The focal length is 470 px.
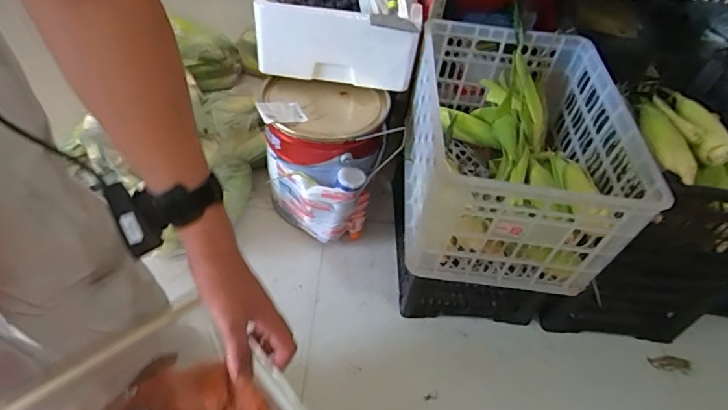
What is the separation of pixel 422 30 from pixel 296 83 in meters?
0.320

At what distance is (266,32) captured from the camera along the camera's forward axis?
101.4 cm

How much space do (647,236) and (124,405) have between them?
0.878 m

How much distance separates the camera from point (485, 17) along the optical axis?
46.35 inches

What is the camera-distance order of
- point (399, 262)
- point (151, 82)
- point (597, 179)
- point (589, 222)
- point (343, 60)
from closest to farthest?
point (151, 82) < point (589, 222) < point (597, 179) < point (343, 60) < point (399, 262)

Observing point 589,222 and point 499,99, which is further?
point 499,99

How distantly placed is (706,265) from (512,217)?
0.428 metres

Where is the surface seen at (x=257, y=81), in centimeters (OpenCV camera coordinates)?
(-36.8, -42.7, 160.9)

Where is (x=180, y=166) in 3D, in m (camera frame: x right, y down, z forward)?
(-0.148, -0.031, 0.373)

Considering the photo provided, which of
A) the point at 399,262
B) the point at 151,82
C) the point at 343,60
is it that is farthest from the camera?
the point at 399,262

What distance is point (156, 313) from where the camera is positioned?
71.2 centimetres

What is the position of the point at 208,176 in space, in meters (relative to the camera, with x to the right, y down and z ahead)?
(-0.135, -0.025, 0.403)

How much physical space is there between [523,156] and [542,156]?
1.53 inches

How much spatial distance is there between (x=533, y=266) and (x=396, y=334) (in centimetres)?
33.9

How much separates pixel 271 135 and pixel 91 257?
534 millimetres

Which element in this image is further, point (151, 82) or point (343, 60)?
point (343, 60)

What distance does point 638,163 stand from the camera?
79.9 centimetres

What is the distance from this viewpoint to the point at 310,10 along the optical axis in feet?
3.264

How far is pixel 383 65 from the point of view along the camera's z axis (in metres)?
1.048

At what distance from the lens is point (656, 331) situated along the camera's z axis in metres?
1.172

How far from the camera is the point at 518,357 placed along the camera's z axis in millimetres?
1063

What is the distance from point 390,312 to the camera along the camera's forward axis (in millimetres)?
1083

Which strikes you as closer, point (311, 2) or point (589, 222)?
point (589, 222)
